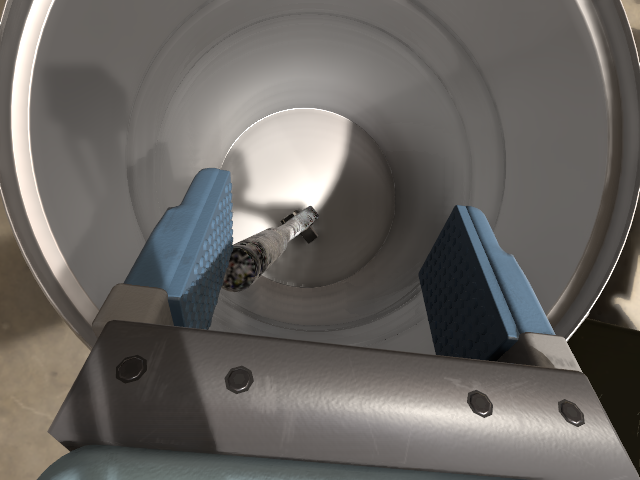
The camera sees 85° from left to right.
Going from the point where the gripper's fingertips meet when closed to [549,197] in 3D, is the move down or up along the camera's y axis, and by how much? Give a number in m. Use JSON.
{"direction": "up", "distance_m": 0.020}

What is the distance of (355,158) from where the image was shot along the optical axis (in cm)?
40.6

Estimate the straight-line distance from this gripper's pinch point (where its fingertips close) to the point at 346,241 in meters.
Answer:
0.27

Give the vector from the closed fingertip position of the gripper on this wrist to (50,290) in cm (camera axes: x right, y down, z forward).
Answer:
(-11.2, 2.4, 0.8)

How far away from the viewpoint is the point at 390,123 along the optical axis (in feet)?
1.18

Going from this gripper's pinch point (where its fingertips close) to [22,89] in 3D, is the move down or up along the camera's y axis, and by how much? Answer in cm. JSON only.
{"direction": "up", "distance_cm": 5.8}

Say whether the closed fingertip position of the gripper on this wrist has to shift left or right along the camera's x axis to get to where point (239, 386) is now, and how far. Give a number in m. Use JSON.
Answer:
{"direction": "left", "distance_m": 0.019}

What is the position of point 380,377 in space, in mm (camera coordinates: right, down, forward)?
(11, 25, 64)

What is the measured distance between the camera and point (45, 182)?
15.0cm

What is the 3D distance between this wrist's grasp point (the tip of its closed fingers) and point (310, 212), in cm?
23.3

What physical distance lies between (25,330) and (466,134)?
1.546 ft

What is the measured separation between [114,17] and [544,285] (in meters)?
0.26

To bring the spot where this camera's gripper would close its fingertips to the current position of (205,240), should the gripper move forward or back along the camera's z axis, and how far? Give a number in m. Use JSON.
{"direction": "back", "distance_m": 0.038}

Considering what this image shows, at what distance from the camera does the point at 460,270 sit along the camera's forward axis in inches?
4.35

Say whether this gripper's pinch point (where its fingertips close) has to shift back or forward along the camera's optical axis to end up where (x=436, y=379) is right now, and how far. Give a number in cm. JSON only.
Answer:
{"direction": "back", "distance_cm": 6.6}

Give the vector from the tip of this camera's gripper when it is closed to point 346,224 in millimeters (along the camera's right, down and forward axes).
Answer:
(25, -13, 272)

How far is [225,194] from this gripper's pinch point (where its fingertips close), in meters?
0.04

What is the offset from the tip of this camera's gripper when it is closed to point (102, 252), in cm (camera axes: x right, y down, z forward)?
(-11.1, 1.1, 3.9)

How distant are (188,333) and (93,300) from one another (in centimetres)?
11.0

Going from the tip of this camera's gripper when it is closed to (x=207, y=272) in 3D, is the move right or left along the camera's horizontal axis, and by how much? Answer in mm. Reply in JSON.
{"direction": "left", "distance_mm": 38}
